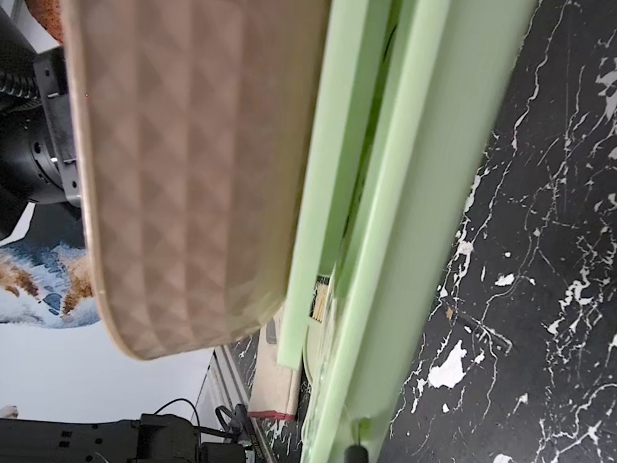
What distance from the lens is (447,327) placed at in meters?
0.304

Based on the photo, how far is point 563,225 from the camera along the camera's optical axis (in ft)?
0.797

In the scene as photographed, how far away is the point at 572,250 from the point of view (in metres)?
0.233

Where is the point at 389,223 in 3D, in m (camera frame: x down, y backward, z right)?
(-0.001, -0.075, 0.015)

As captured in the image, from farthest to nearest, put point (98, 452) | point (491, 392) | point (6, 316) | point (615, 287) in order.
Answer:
point (6, 316) > point (98, 452) > point (491, 392) > point (615, 287)

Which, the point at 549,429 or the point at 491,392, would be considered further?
the point at 491,392

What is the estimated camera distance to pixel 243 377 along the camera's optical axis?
2.140 ft

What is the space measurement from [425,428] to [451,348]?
6.0cm

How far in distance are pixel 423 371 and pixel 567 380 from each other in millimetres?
118

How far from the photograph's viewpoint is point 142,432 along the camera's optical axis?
479mm

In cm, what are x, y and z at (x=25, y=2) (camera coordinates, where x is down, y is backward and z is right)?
(-28.1, -64.1, -37.3)

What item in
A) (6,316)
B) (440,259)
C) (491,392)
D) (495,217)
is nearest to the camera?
(440,259)

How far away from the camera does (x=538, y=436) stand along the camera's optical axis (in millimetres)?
216

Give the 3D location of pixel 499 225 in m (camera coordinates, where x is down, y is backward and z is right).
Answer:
(-0.004, -0.289, 0.140)

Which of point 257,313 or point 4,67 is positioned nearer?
point 257,313

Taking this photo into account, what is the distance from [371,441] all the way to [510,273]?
0.680 feet

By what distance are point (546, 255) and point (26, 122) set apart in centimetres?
30.6

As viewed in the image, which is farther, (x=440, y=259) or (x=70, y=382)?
(x=70, y=382)

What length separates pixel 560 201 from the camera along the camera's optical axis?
0.821ft

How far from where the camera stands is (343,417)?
100mm

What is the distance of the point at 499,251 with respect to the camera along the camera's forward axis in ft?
0.926

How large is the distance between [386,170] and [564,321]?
0.215 m

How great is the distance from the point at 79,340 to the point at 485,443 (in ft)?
2.293
